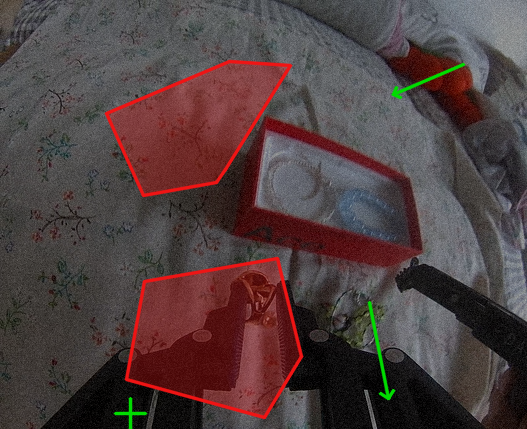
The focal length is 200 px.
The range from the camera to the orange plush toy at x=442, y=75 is 52.5cm.
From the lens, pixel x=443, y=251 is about 32.0cm away.
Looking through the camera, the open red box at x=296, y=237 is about 19.9cm away.
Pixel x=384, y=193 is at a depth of 24.0cm.
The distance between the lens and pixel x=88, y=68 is 20.6cm.
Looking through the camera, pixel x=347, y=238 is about 19.0cm away.
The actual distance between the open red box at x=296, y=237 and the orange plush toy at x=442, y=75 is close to 82.7cm.
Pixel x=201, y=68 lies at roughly 29.1cm from the camera.
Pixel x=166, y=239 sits 18.0cm from the camera.
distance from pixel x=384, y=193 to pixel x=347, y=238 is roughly 9.3cm
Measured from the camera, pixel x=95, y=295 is 13.9cm away.
